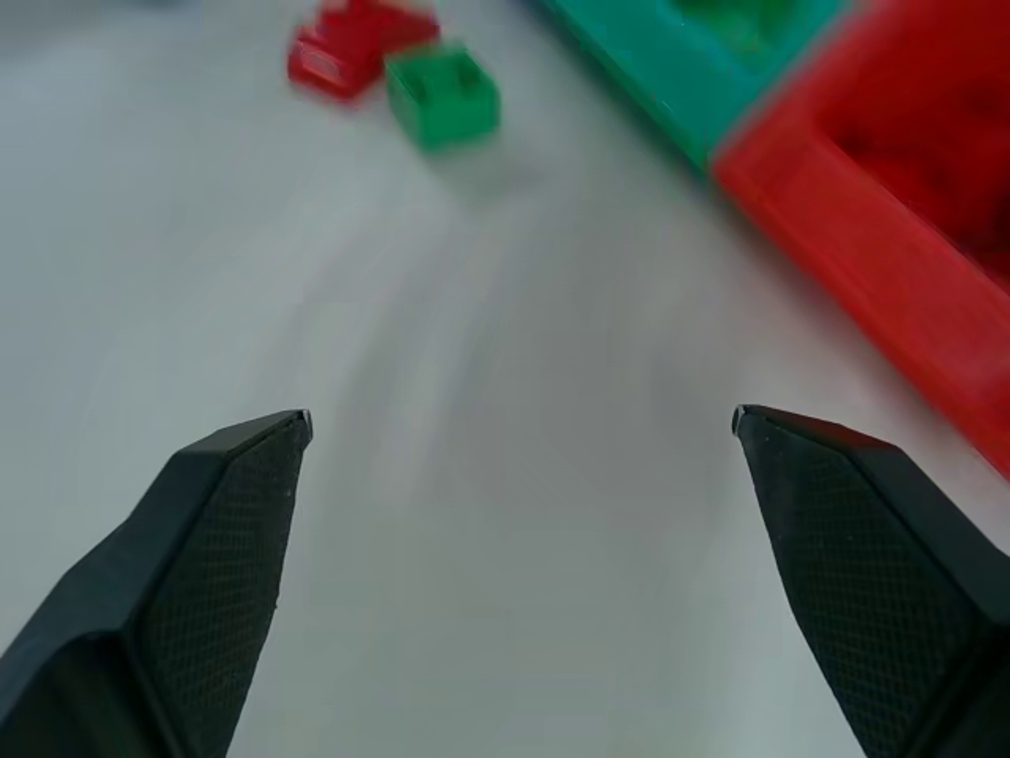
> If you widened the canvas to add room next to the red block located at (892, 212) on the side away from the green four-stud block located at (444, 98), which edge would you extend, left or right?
right
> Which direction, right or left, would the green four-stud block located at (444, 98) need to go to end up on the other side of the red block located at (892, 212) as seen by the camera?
right
